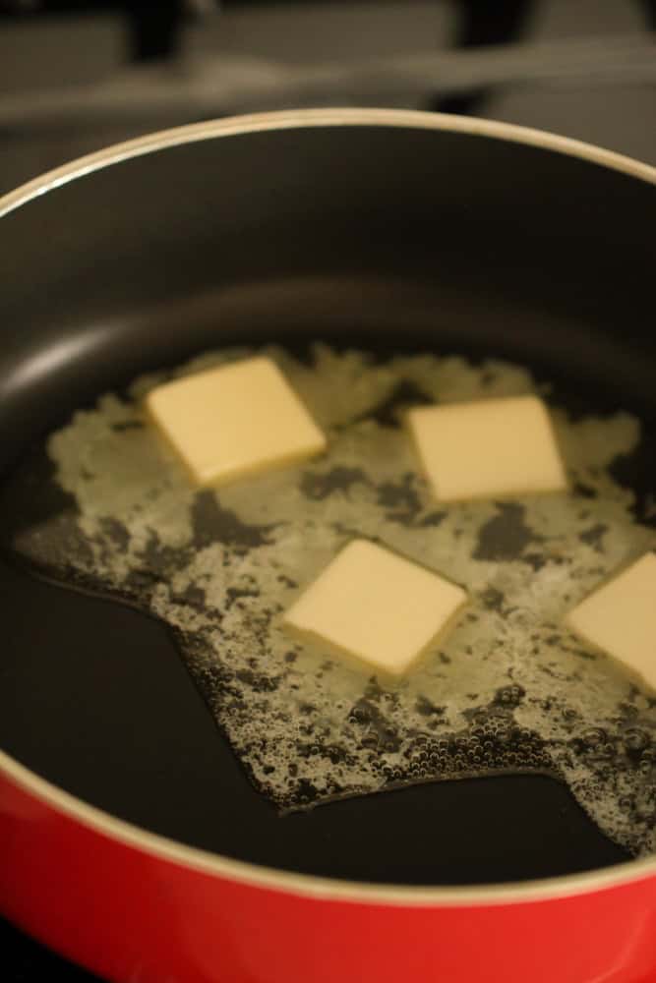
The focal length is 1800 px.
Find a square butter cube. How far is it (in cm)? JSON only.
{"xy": [377, 607], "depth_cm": 43.1}
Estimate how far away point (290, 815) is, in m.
0.396
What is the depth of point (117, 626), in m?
0.430
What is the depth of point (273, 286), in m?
0.518
